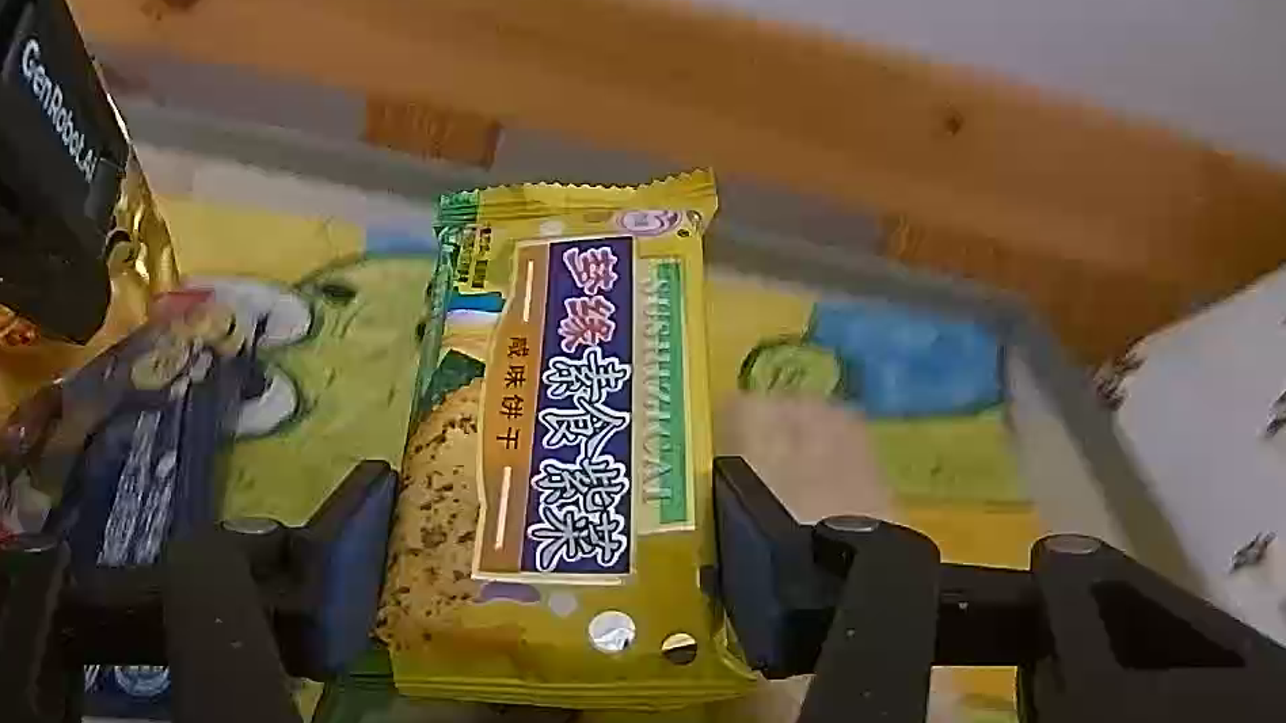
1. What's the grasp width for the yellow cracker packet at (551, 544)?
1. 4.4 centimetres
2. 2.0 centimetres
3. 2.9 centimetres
1
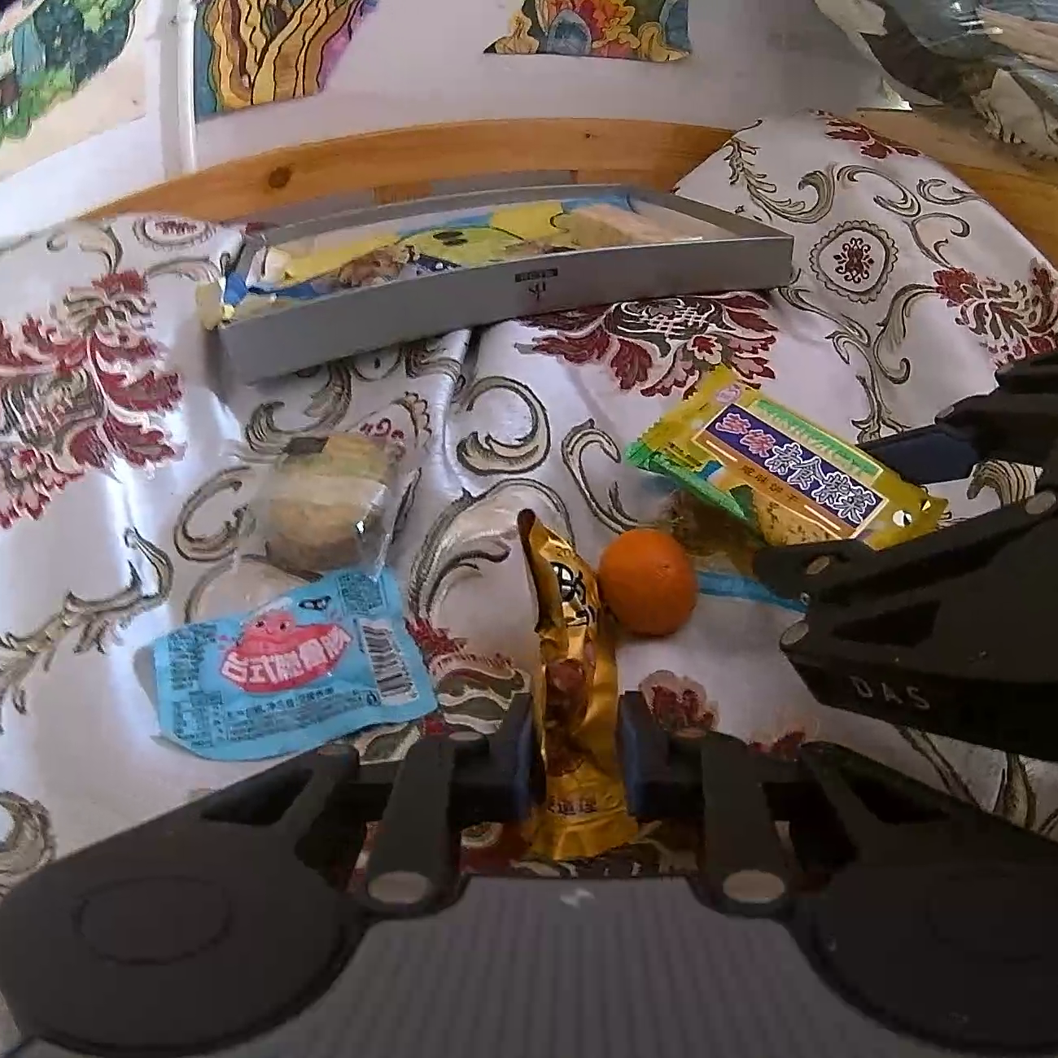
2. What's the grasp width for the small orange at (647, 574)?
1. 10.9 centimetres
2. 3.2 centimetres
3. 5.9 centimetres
2
